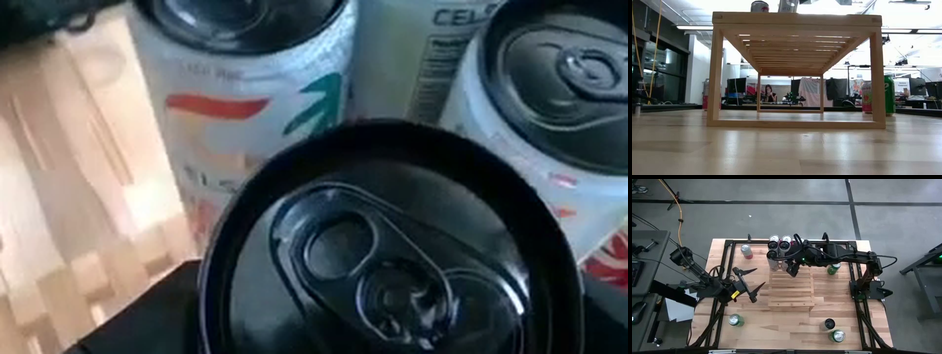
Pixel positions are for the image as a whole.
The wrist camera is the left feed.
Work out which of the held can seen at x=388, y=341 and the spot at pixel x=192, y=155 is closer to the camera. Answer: held can seen at x=388, y=341
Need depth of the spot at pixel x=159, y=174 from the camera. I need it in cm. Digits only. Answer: 49.1
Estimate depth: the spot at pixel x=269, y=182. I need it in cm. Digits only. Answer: 9.1
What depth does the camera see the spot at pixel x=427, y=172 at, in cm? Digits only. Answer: 9.3
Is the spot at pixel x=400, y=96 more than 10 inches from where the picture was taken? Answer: no
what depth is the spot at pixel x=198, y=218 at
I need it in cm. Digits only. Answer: 21.4
